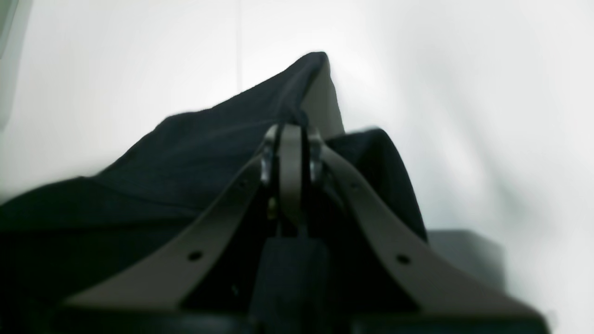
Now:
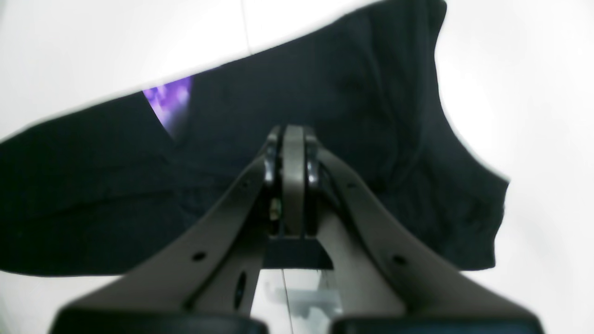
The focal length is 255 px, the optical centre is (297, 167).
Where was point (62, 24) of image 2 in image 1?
[78, 54]
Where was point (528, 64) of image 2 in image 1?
[561, 160]
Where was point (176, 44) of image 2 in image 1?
[169, 86]
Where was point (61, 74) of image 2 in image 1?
[72, 103]
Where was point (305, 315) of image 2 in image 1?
out of view
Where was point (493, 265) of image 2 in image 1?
out of view
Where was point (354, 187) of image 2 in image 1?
on the gripper
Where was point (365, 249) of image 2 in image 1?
on the gripper
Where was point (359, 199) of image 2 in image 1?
on the gripper
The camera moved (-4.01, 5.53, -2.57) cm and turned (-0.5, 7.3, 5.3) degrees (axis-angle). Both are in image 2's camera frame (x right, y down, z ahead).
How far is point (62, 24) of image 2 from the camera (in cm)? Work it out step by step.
In image 1: (78, 54)
Lens distortion: small
Without the rotation = (78, 54) rotated by (0.5, -7.3, -5.3) degrees = (1, 61)
Parallax in x = 1 - 62 = -61 px
Pixels from centre = 1 - 297 = -296 px
Depth = (focal length · move right - pixels from centre · move ahead) / parallax = (255 · (-4.01) - (-296) · (-2.57)) / (-61) = (-1022.55 - 760.72) / (-61) = -1783.27 / (-61) = 29.2 cm
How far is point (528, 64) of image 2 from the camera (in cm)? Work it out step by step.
In image 1: (561, 160)
Lens distortion: small
Without the rotation = (561, 160) rotated by (0.5, -7.3, -5.3) degrees = (500, 138)
Parallax in y = 138 - 64 = 74 px
Pixels from centre = 138 - 167 = -29 px
Depth = (focal length · move down - pixels from centre · move ahead) / parallax = (255 · 5.53 - (-29) · (-2.57)) / 74 = (1410.15 - 74.53) / 74 = 1335.62 / 74 = 18.0 cm
